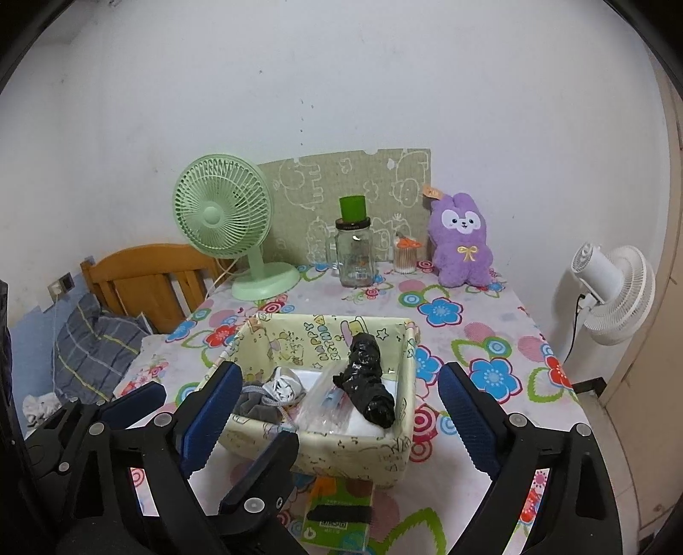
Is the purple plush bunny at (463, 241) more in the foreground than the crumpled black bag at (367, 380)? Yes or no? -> No
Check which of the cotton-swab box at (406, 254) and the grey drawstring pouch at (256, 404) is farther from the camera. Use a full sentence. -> Measured from the camera, the farther of the cotton-swab box at (406, 254) and the grey drawstring pouch at (256, 404) is the cotton-swab box.
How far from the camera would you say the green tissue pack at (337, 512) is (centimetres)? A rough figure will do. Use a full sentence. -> Seen from the camera, the green tissue pack at (337, 512) lies at a depth of 16 cm.
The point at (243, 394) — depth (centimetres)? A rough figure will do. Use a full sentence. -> The camera is separated from the point at (243, 394) by 24 cm.
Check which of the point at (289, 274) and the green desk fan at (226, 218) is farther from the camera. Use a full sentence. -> For the point at (289, 274) versus the green desk fan at (226, 218), the deeper object is the point at (289, 274).
